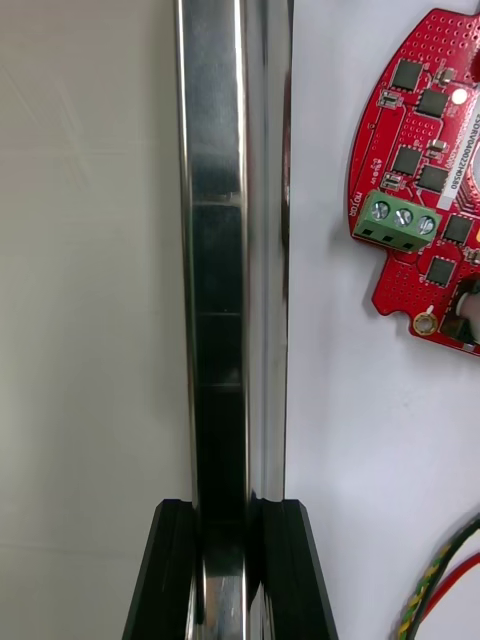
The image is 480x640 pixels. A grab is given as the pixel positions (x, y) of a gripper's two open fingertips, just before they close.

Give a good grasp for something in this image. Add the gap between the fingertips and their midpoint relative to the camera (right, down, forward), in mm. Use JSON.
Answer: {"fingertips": [[364, 282], [419, 160]], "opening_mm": 34, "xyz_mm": [43, -26, 105]}

